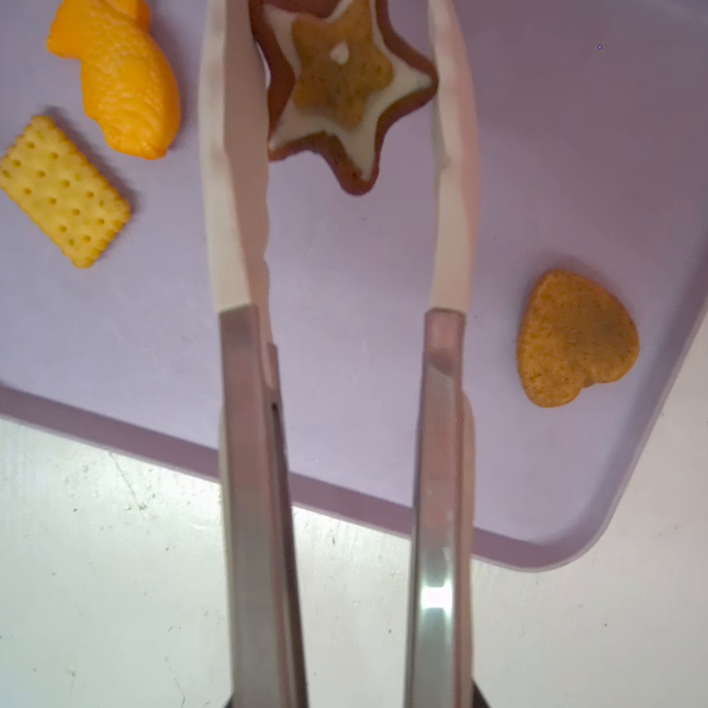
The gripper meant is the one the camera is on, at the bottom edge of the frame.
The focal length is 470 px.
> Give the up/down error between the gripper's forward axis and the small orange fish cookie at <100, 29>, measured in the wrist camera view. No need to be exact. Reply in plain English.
Offset is 13 centimeters up.
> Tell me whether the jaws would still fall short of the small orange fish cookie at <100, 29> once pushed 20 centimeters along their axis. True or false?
False.
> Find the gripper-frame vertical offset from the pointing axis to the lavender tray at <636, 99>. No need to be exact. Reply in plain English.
Move 11 centimeters up.
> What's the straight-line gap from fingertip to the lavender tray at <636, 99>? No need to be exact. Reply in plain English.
Close to 22 centimeters.
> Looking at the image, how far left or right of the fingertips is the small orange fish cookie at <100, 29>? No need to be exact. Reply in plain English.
From here, 10 centimeters left.
